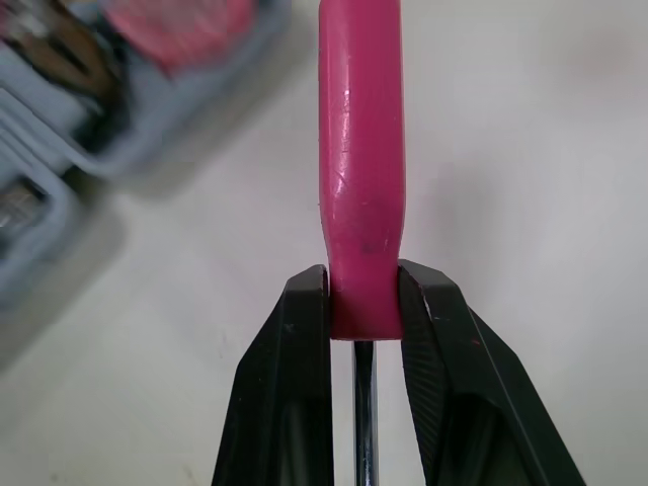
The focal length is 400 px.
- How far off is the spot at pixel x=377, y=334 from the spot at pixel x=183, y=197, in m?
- About 0.114m, straight-line.
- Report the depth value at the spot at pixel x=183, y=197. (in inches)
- Roughly 6.6in from the viewpoint.
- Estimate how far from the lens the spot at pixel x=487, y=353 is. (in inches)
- Approximately 2.5in.
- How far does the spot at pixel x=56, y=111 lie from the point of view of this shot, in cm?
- Close to 16.3cm.
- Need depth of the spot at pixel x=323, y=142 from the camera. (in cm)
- Somewhere near 9.5cm.
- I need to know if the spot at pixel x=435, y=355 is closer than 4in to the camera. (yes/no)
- Yes.
